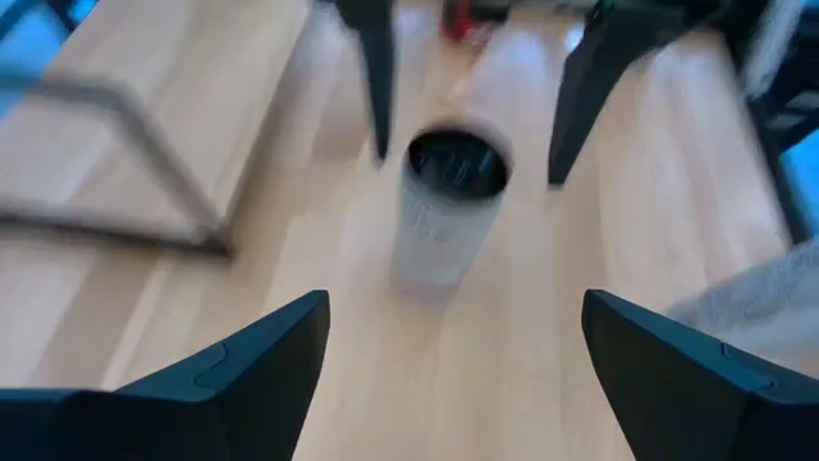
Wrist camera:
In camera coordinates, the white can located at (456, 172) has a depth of two hundred twenty-three millimetres.
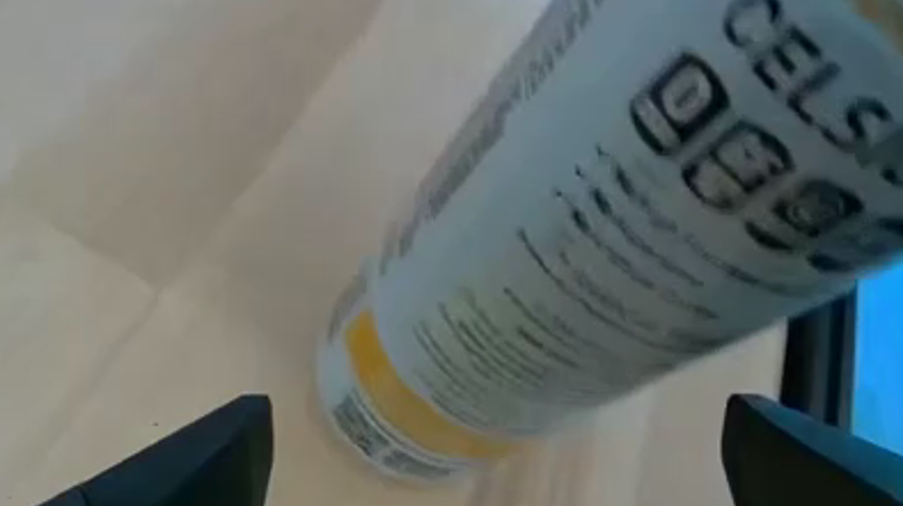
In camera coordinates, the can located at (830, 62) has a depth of sixty-six millimetres.
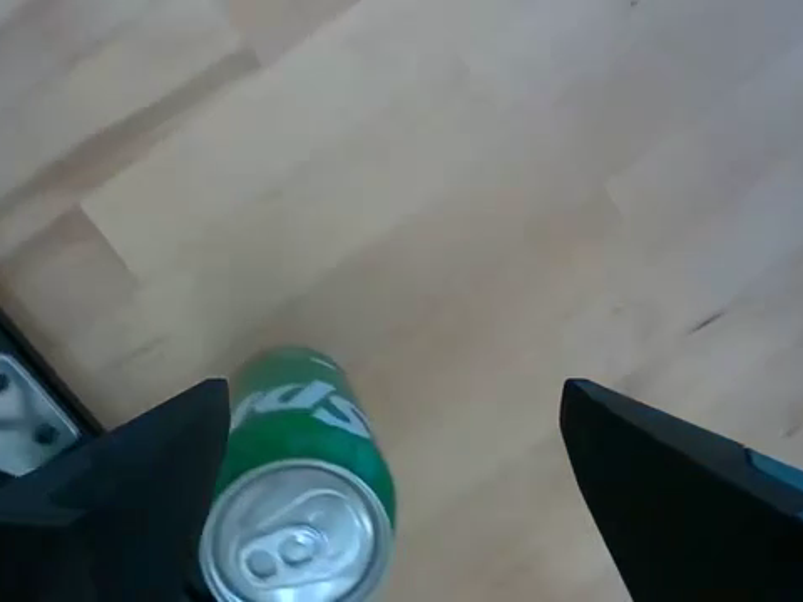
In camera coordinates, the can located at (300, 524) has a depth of one hundred fifty-one millimetres.
